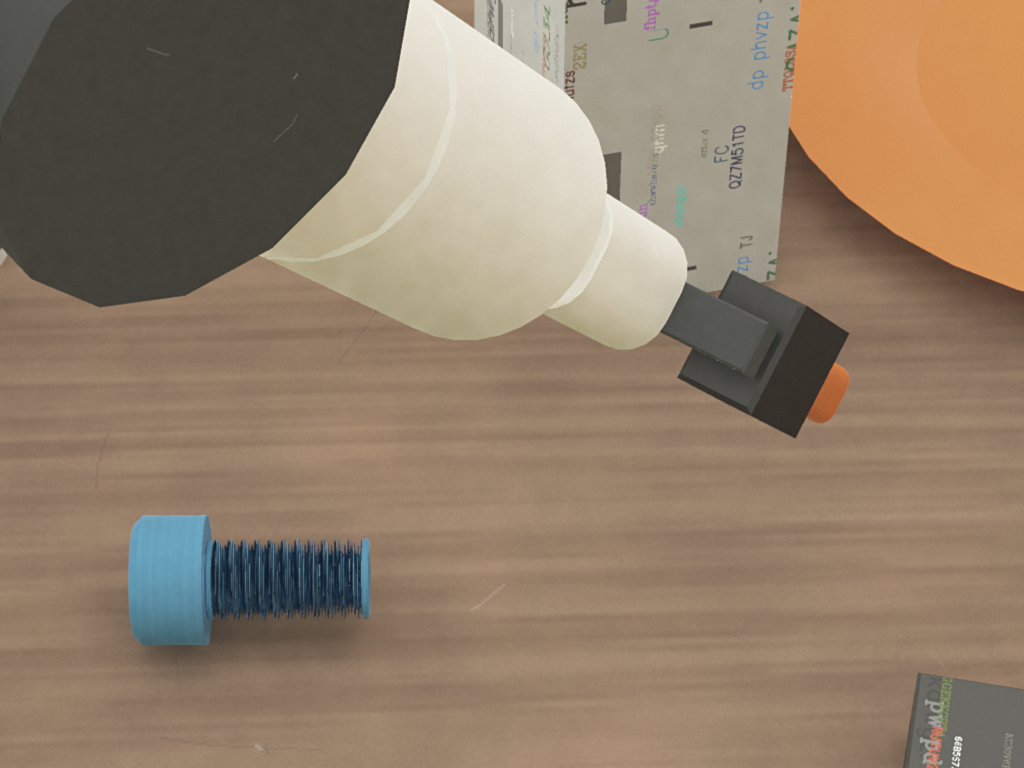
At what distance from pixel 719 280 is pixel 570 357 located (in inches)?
1.84

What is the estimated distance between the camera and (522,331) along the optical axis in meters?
0.795

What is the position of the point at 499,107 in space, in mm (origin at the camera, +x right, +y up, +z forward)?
(-2, 45, 485)

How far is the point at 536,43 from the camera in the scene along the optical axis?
76.0cm

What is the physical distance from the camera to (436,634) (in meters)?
0.728

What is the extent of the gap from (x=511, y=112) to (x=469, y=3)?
1.314ft

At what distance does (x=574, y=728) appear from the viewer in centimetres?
70.9

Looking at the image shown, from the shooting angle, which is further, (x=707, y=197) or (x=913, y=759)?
(x=707, y=197)

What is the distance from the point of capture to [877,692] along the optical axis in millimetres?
716

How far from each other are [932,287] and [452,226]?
1.135ft

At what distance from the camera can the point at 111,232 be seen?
0.401m

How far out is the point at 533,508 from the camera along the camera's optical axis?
75.4 centimetres

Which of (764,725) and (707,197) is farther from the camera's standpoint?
(707,197)

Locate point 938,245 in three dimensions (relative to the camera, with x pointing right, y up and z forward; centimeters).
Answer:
(11.3, 3.7, 79.5)

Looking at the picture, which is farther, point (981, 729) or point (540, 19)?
point (540, 19)

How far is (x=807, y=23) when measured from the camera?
0.857m

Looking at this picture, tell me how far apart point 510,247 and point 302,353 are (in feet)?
0.971

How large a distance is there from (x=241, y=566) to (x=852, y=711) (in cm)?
14.9

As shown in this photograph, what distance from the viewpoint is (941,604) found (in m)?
0.734

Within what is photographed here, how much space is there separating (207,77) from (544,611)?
355 millimetres

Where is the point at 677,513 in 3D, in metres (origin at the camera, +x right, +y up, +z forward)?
(0.041, -0.032, 0.753)
